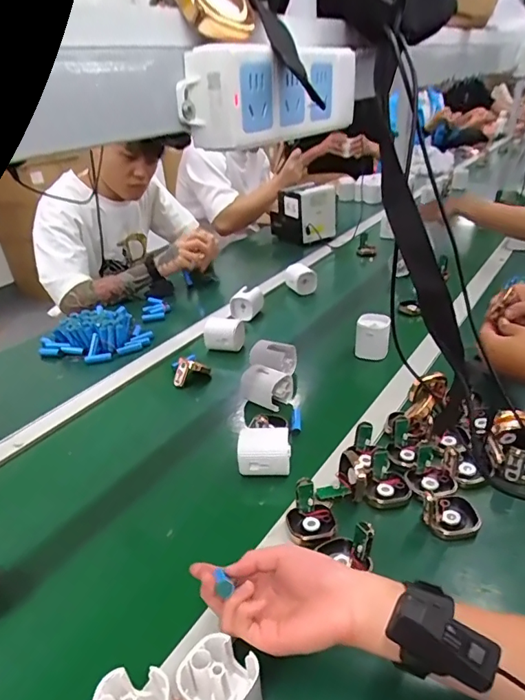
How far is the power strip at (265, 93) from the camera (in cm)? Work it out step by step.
Edge pixels: (175, 94), (354, 94)
Real size ≈ 12.1 cm
Size in pixels = 354 - 175 = 179 px
Focal length ≈ 480 px
Distance = focal length * real size / size in pixels = 480 * 12.1 / 179 = 32.4 cm
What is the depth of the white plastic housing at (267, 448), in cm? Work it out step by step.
Edge pixels: (236, 451), (291, 451)
Real size ≈ 7.1 cm
Size in pixels = 291 - 236 = 55 px
Distance = focal length * real size / size in pixels = 480 * 7.1 / 55 = 62.0 cm
